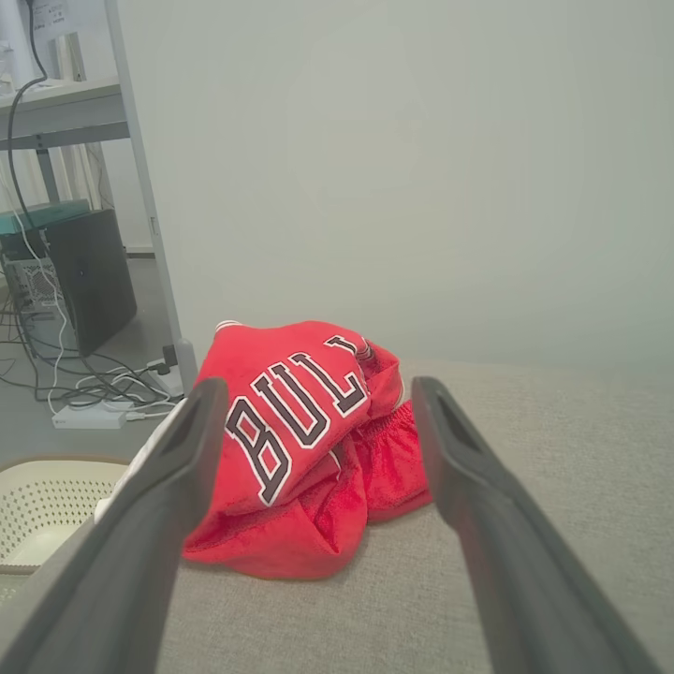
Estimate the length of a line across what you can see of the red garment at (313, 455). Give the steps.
Physical size ≈ 16.9 cm
Edge pixels: (303, 577), (324, 323)
Apparent size = √((324 − 303)² + (577 − 323)²) = 255 px
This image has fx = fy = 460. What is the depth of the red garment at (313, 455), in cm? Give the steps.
Depth = focal length × physical size / apparent size = 460 × 16.9 / 255 = 30.5 cm
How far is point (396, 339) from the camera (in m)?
0.834
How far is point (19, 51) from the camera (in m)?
0.958
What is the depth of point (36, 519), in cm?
81.2
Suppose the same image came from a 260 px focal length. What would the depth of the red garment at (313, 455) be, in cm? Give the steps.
Depth = focal length × physical size / apparent size = 260 × 16.9 / 255 = 17.2 cm
